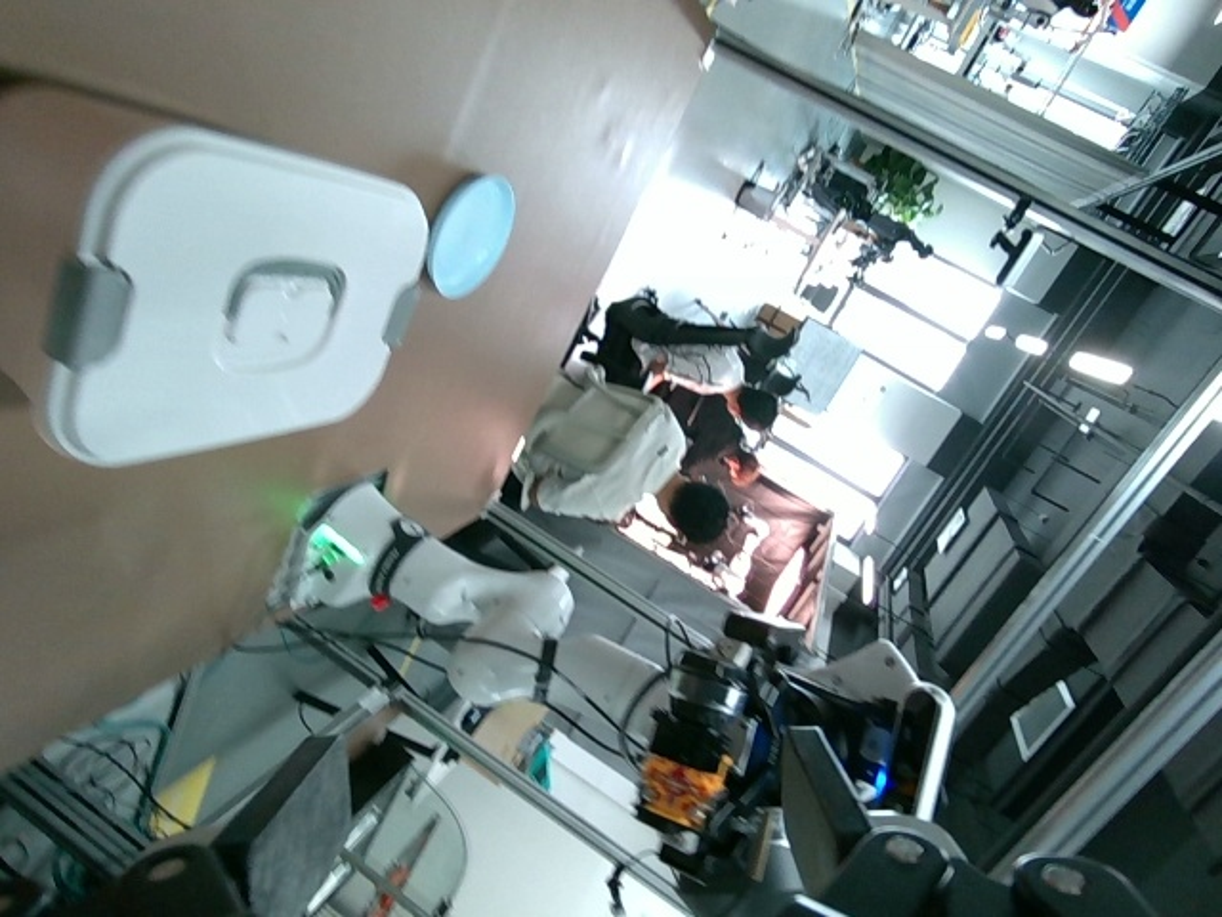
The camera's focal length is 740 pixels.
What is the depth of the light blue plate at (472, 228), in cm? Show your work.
Real size ~ 18.2 cm
Opposite edges: (446, 297), (492, 175)
Size in the image = sqrt((492 - 446)**2 + (297 - 175)**2) = 130 px
Distance = focal length * real size / size in the image = 740 * 18.2 / 130 = 103.6 cm
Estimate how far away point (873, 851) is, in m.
0.105
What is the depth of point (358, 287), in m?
0.645
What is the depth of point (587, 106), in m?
1.171
